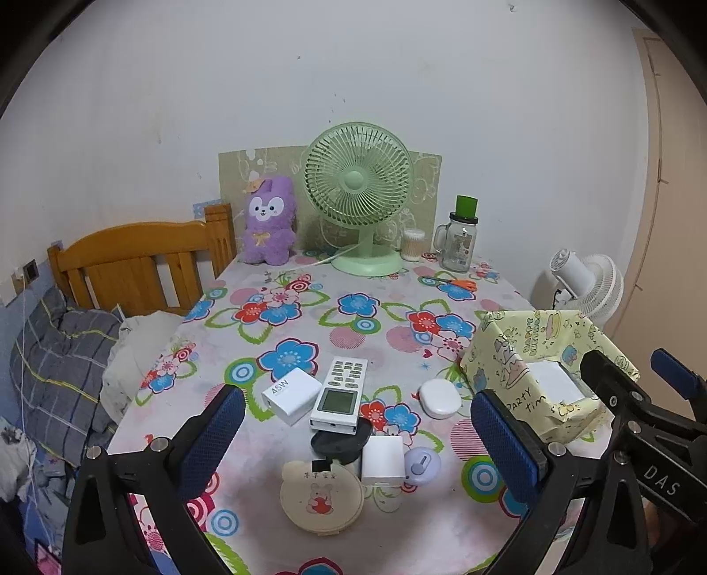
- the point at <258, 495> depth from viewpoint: 196 mm
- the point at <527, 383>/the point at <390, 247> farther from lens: the point at <390, 247>
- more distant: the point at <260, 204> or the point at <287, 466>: the point at <260, 204>
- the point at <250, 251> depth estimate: 616 mm
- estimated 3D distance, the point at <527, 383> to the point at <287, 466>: 238 mm
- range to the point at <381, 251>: 668 mm
